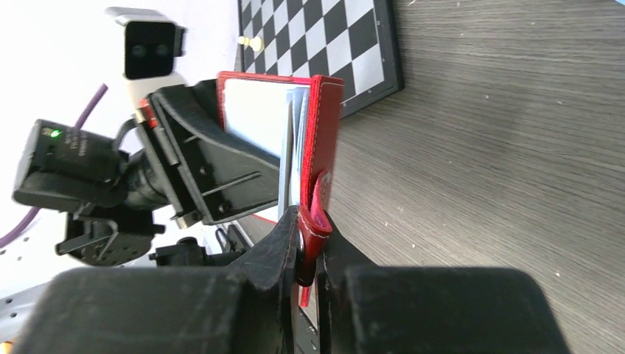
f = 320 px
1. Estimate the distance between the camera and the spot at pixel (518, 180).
20.7 cm.
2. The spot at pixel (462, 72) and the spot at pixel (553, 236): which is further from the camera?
The spot at pixel (462, 72).
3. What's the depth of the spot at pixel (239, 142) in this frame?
21.2 cm.
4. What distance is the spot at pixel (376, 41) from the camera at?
28.3 cm.
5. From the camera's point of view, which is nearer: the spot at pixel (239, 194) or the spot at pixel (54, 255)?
The spot at pixel (239, 194).
